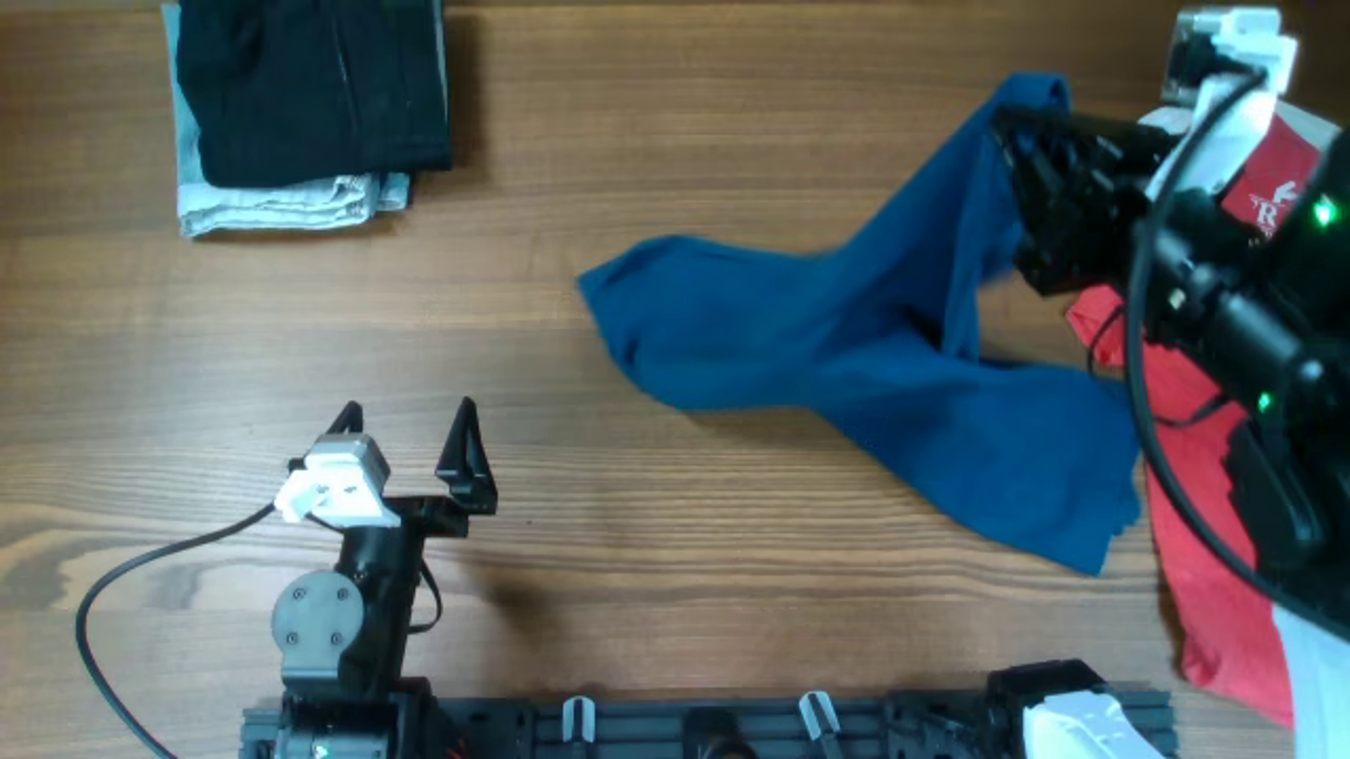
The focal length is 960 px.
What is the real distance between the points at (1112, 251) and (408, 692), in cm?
51.1
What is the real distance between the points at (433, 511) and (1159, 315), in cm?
47.6
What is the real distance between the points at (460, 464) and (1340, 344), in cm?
52.4
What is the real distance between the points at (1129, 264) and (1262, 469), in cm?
11.0
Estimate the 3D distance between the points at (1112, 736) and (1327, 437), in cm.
34.4
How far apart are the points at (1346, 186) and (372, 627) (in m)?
0.552
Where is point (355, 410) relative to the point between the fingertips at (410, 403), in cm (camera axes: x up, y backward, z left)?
-0.5, -1.0, 4.6
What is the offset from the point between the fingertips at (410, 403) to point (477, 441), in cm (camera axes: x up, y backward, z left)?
-2.9, 1.4, -5.6
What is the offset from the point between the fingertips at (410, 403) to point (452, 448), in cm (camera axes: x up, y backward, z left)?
-3.1, 5.3, -4.5
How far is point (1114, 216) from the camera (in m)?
0.420
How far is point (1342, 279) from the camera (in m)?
0.339
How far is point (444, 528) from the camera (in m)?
0.706
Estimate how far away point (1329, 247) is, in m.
0.336
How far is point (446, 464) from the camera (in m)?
0.689
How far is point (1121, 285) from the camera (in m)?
0.434
